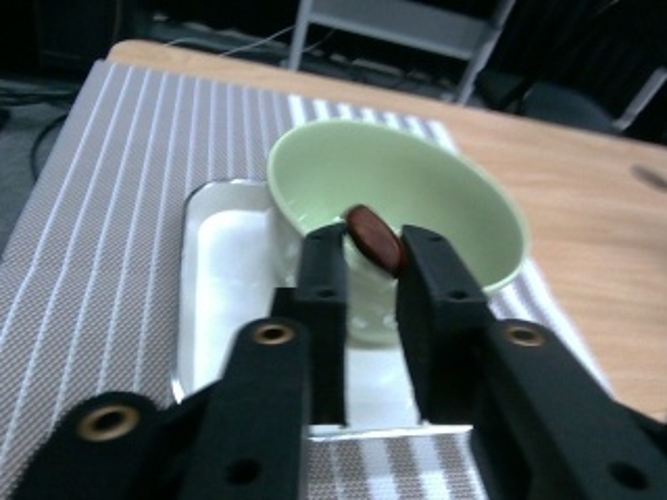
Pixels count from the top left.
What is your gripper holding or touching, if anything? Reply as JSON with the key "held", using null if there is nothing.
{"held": "dark reddish-brown oval object"}
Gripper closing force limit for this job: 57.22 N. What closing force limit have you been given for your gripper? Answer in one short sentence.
My gripper's closing force limit is 57.22 N.
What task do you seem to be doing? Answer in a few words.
Moving an object at the bowl
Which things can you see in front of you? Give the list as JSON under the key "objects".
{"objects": ["gripper fingers", "brown oval object", "green bowl", "white tray", "striped cloth", "wooden table", "cables"]}
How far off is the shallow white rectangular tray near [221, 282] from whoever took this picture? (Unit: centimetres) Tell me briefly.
22.4 centimeters from the camera.
